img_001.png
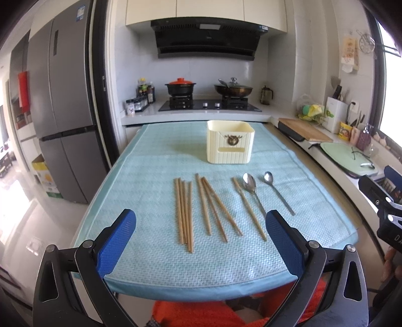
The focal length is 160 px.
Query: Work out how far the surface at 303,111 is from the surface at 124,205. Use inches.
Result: Around 48.0 in.
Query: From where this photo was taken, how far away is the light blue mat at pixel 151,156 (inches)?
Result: Around 23.9 in.
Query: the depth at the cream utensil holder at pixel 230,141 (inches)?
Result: Around 19.9 in.
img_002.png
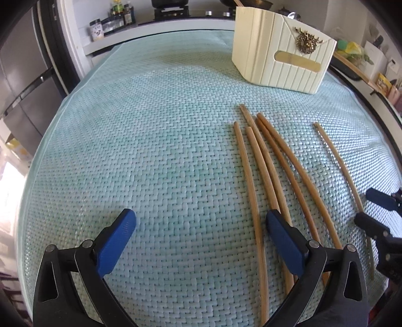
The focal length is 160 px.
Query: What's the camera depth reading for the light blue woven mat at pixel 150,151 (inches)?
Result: Around 5.7 in.
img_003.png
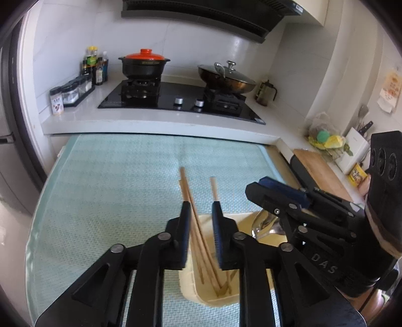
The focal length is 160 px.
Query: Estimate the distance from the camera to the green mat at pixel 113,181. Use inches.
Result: Around 13.7 in.
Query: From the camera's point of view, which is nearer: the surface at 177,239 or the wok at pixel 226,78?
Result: The surface at 177,239.
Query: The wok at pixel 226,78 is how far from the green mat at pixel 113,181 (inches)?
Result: Around 22.8 in.
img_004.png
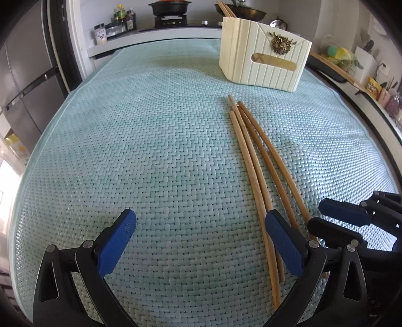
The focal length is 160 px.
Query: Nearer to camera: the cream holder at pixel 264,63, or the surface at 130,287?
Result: The surface at 130,287.
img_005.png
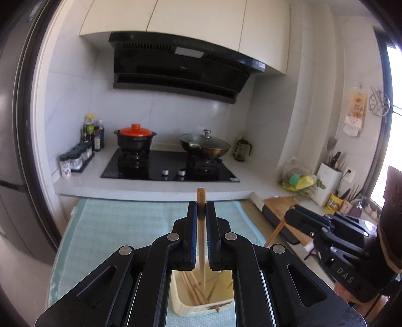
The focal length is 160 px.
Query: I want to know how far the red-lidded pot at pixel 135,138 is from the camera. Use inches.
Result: Around 29.5 in.
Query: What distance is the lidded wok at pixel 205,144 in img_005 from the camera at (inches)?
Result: Around 33.3 in.
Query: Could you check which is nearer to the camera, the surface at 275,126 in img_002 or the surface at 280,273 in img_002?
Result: The surface at 280,273 in img_002.
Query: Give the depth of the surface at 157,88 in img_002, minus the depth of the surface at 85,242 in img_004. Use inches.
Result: 5.5 in.
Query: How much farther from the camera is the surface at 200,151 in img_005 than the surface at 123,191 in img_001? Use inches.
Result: 15.8 in.
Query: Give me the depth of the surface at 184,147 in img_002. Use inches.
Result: Around 5.7 in.
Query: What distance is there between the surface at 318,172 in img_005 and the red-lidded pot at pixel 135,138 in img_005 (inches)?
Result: Around 43.3 in.
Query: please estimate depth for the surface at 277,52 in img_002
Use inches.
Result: Around 6.1 in.
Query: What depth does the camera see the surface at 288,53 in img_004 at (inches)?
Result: Around 7.3 in.
